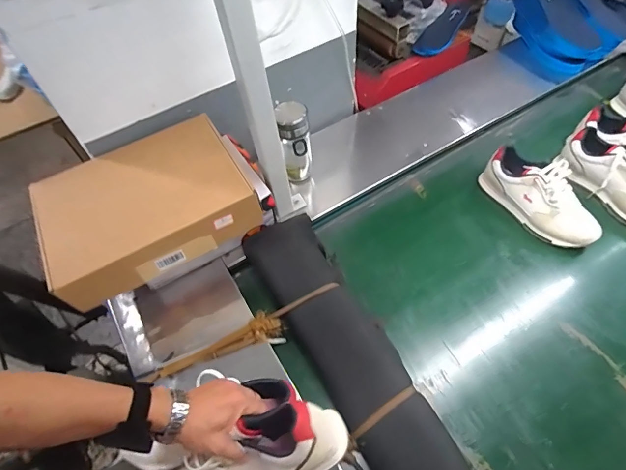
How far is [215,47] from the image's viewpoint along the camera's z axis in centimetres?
74.2

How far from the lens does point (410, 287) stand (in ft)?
2.668

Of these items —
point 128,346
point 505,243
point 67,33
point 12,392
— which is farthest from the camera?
point 505,243

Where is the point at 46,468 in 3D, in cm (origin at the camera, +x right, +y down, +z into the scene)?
(-67.5, 59.2, 97.7)

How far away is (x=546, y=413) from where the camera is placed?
0.678 metres

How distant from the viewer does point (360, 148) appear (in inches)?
43.80

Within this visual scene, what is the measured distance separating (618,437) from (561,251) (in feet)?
1.201

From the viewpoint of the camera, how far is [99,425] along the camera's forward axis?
1.388ft

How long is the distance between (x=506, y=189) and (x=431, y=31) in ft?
2.024

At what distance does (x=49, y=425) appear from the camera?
0.393m

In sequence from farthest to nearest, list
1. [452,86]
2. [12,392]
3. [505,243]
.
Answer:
[452,86] > [505,243] > [12,392]

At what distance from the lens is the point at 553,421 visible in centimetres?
67.1

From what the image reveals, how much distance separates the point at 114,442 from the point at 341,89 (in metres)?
0.849

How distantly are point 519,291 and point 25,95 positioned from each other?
1.546 m

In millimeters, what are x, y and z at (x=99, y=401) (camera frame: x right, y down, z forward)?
(-234, 183, 422)

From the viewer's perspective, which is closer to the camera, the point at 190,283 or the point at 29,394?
the point at 29,394

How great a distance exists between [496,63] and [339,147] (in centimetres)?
52.2

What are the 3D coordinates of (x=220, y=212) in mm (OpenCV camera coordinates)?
(-160, -39, 667)

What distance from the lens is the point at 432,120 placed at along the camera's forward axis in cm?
110.2

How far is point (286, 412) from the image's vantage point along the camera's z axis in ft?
1.688

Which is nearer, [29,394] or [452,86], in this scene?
[29,394]

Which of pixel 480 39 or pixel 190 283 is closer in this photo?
pixel 190 283

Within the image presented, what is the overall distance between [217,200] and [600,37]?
1.194 m
